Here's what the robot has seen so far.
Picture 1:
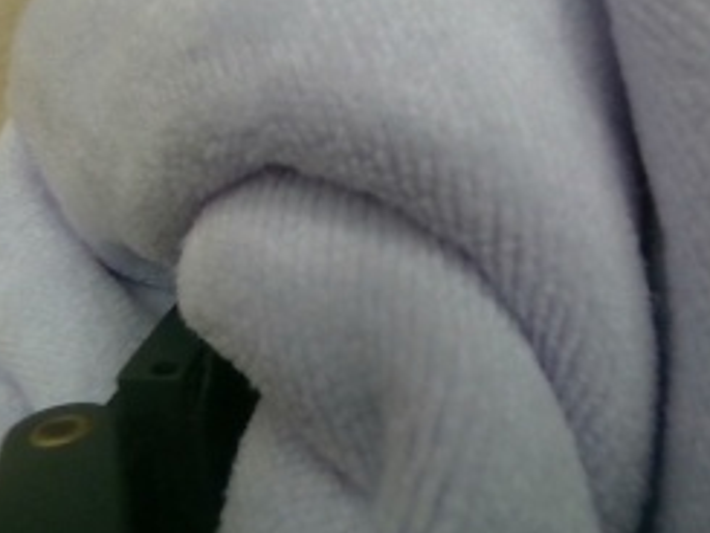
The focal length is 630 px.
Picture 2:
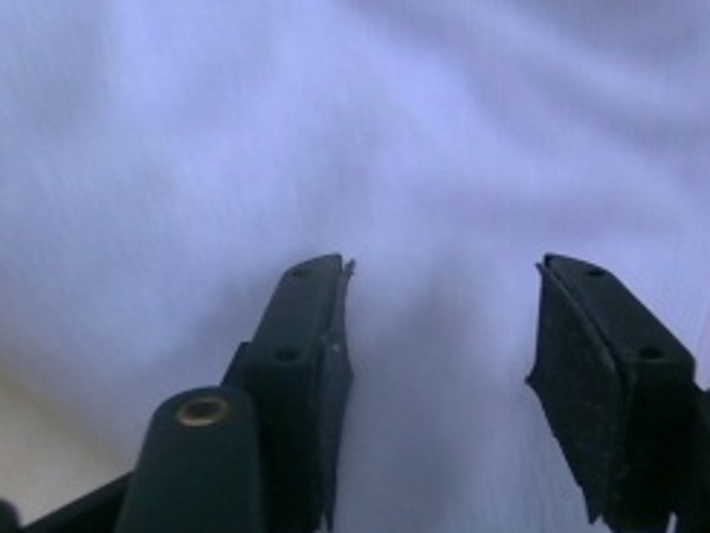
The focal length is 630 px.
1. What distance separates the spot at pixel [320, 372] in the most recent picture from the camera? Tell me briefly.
Approximately 7.8 centimeters.
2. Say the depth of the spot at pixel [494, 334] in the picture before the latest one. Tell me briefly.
Roughly 5.9 centimeters from the viewpoint.
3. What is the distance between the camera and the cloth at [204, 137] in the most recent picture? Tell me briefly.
16.9 centimeters from the camera.
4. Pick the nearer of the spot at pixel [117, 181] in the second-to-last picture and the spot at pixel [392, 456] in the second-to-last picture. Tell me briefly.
The spot at pixel [392, 456] in the second-to-last picture is closer.
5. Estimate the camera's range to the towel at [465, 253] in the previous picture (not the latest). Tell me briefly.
6.0 centimeters, roughly.
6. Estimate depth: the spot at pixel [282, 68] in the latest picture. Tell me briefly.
I'd estimate 18.6 centimeters.
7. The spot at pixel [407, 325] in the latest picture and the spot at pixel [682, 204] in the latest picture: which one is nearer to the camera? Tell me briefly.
It's the spot at pixel [407, 325] in the latest picture.
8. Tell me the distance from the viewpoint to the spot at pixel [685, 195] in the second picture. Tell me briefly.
Depth: 19.1 centimeters.
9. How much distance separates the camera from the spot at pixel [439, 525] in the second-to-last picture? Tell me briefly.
The camera is 5.8 centimeters from the spot at pixel [439, 525] in the second-to-last picture.
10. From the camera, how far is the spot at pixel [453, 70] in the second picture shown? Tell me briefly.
I'd say 19.7 centimeters.
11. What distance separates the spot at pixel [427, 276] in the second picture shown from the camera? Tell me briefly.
It's about 16.5 centimeters away.
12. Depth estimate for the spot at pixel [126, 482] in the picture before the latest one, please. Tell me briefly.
I'd say 6.9 centimeters.
